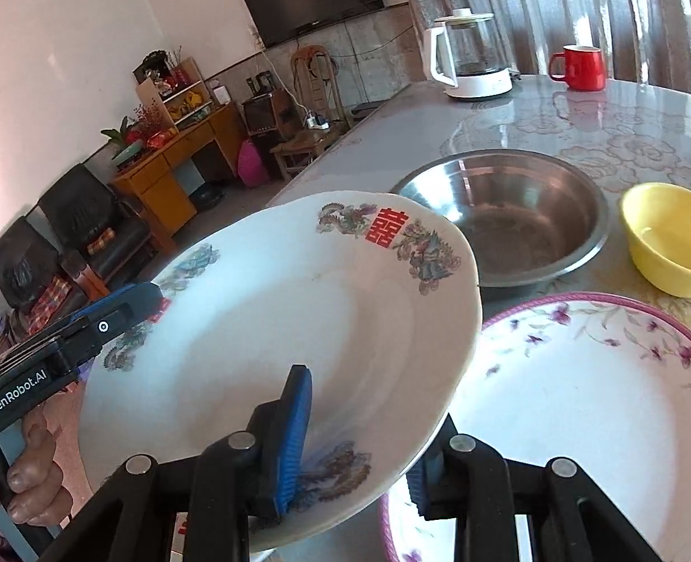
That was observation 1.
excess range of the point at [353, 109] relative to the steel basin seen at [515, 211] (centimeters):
175.2
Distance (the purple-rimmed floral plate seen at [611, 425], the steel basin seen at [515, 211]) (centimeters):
18.7
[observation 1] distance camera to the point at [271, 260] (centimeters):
18.9
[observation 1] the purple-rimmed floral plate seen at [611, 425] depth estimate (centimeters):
13.0
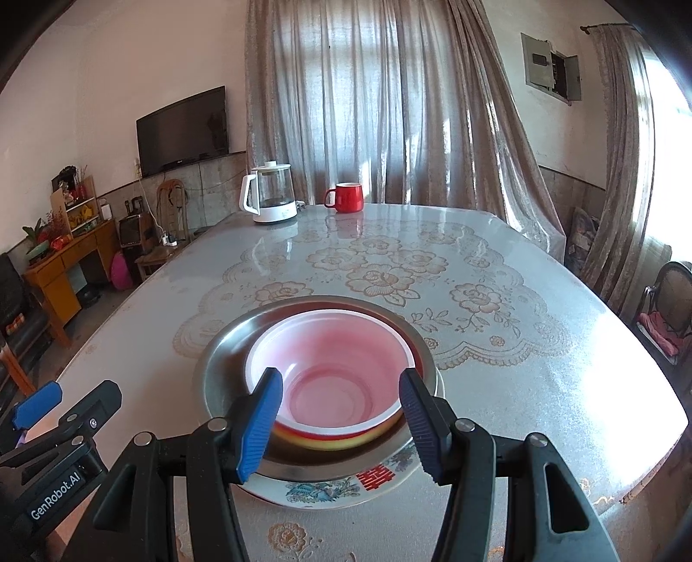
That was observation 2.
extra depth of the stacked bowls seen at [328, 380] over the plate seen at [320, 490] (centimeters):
9.0
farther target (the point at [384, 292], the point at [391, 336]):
point at [384, 292]
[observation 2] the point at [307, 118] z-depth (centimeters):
152.7
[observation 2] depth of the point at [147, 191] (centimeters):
184.7
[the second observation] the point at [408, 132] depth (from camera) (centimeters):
152.0
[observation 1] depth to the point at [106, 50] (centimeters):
189.1
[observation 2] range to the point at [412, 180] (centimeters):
171.2
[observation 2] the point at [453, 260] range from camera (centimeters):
48.3
